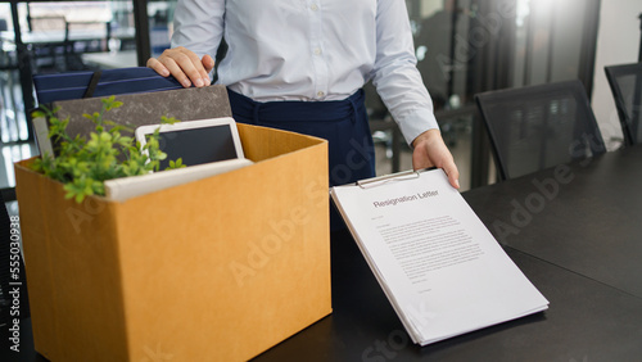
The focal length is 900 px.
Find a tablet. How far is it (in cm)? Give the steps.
Position in the image: (195, 140)
Edge pixels: (136, 139), (240, 143)
Size in pixels = sqrt((240 - 136)**2 + (143 - 139)**2) = 104 px
Actual size ~ 16.7 cm
Distance = focal length * actual size / size in pixels = 900 * 16.7 / 104 = 144.5 cm
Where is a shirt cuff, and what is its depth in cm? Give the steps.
Position in the image: (416, 123)
Edge pixels: (401, 131), (434, 116)
Size in pixels = sqrt((434 - 401)**2 + (131 - 116)**2) = 36 px
Actual size ~ 7.8 cm
Distance = focal length * actual size / size in pixels = 900 * 7.8 / 36 = 195.0 cm
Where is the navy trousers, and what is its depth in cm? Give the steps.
Position in the image: (322, 126)
Edge pixels: (227, 90), (374, 158)
Size in pixels = sqrt((374 - 227)**2 + (158 - 90)**2) = 162 px
Actual size ~ 36.7 cm
Distance = focal length * actual size / size in pixels = 900 * 36.7 / 162 = 203.9 cm
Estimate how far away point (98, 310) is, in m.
1.206
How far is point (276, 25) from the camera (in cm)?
192.2
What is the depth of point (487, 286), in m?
1.456
